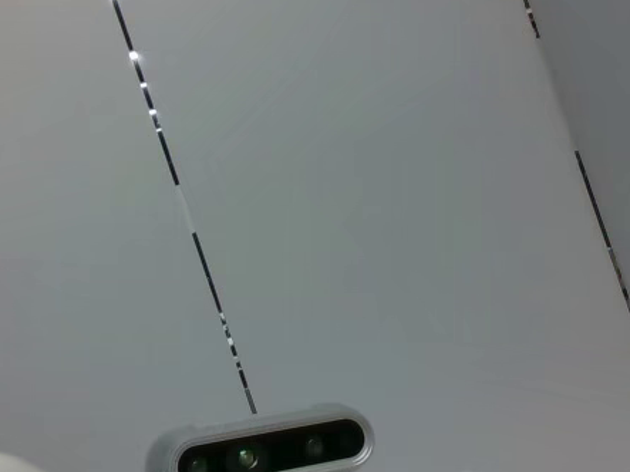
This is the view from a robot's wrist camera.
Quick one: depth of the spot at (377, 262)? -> 88.9 centimeters
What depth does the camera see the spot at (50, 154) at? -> 84.1 centimeters
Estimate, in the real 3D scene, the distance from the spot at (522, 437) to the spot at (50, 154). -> 56.0 centimeters
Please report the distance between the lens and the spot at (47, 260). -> 84.0 centimeters
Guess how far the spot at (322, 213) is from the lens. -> 88.2 centimeters
